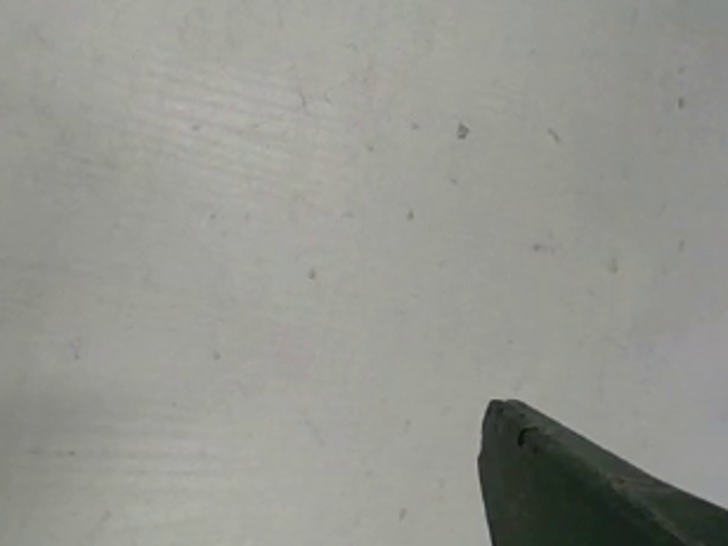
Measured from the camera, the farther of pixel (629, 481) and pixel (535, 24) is pixel (535, 24).
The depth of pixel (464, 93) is 30.9 cm.
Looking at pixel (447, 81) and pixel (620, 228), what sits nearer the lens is pixel (447, 81).
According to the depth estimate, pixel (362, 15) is 27.7 cm from the camera.
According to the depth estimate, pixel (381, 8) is 28.2 cm from the camera.
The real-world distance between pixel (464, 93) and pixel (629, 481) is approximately 21.0 cm.
